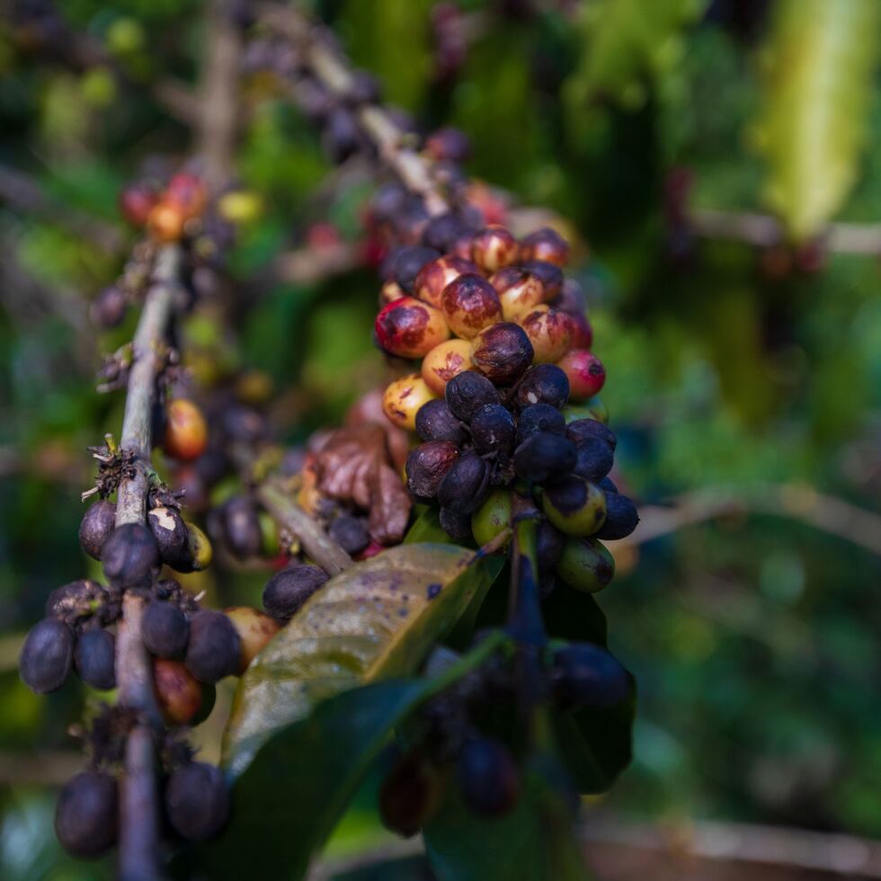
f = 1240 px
Between the black shriveled berry at <87, 814> and the coffee cherry at <410, 794>, what's the distance?
approx 0.050 m
Judging by the image, how wide do you think the black shriveled berry at <87, 814> is?
About 0.010 m, judging by the image.
Would you mind estimating how wide the red coffee cherry at <410, 327> is?
The red coffee cherry at <410, 327>: about 0.012 m.
What length does the coffee cherry at <410, 794> have?
About 0.014 m, I think.
